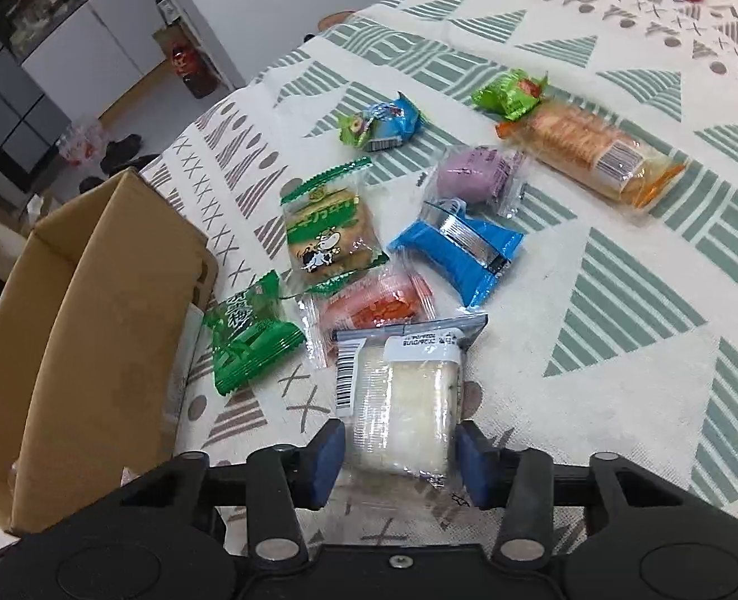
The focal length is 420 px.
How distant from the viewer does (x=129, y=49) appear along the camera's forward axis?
1733 mm

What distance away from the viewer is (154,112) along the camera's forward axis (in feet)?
5.527

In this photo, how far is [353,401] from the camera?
0.478ft

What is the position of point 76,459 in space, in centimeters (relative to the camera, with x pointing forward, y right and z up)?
(14.8, -13.7, -7.0)

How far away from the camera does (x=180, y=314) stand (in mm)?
225

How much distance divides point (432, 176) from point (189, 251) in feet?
0.489

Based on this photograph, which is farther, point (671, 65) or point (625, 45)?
point (625, 45)

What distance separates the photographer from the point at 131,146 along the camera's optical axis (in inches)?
58.00

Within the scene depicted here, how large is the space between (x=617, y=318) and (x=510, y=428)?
0.068m

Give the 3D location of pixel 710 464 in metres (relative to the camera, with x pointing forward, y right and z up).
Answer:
(0.111, 0.129, -0.061)

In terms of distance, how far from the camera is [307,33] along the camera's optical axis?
3.936 feet

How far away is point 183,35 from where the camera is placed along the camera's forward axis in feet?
4.331

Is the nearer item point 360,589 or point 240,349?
point 360,589

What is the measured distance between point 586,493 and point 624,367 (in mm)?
90

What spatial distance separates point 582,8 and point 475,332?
0.355 m

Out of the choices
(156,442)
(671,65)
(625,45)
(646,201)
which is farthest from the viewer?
(625,45)

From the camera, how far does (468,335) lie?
0.518 feet

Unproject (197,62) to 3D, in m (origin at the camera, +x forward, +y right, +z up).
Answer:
(1.388, -0.701, 0.959)

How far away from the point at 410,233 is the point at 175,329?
0.140 m

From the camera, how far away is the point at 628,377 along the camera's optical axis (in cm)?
14.3

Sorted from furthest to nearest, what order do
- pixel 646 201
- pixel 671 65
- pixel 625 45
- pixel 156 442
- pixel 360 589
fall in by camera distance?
pixel 625 45 > pixel 671 65 > pixel 156 442 > pixel 646 201 > pixel 360 589

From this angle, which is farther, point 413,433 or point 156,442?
point 156,442

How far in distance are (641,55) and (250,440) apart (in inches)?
14.86
